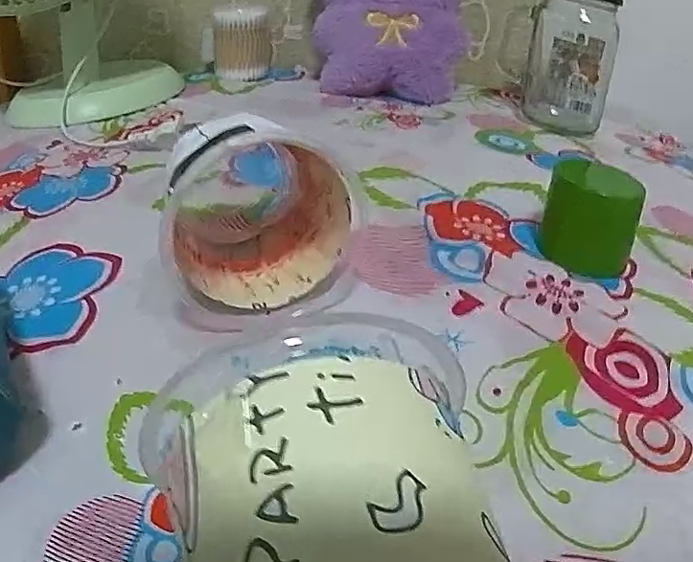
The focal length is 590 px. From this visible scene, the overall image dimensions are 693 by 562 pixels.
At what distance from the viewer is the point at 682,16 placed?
553 millimetres

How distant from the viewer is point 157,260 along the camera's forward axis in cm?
26.7

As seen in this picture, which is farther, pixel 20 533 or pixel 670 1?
pixel 670 1

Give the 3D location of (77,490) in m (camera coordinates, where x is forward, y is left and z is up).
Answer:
(0.157, 0.082, -0.061)

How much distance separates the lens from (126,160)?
0.378 meters

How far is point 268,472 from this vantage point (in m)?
0.092

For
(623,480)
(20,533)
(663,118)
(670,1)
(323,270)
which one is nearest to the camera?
(20,533)

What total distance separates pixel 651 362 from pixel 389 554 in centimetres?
19.3

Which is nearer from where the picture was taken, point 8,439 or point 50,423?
point 8,439

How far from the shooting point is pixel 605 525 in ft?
0.514

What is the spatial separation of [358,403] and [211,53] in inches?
22.61

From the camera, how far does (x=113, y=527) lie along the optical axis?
147mm

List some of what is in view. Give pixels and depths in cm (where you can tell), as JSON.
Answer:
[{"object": "glass jar", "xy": [572, 54]}, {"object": "green cup", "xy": [591, 216], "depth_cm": 26.9}, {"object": "flowered tablecloth", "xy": [663, 499], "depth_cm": 16.6}, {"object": "purple plush", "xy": [390, 1], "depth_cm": 47.9}, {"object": "cotton swab pot", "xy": [242, 41], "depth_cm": 54.9}]

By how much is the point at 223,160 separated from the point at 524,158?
28.5 centimetres

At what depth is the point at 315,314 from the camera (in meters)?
0.236

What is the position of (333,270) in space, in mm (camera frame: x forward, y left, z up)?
(236, 5, 4)

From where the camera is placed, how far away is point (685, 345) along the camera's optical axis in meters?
0.240

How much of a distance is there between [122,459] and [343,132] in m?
0.320
